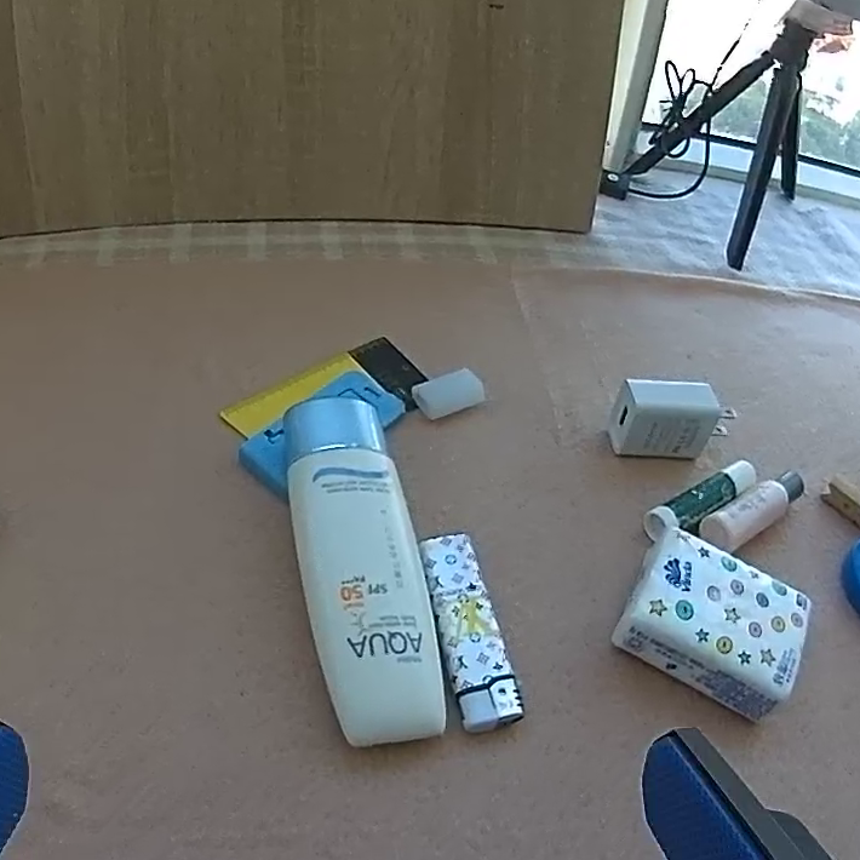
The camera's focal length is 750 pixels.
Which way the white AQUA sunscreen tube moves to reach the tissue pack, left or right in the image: right.
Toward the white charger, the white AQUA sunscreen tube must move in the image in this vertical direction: up.
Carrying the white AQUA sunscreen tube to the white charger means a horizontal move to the right in the frame.
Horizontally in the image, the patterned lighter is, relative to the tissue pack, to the left.
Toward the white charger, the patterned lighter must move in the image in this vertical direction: up.
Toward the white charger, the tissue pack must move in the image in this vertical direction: up.
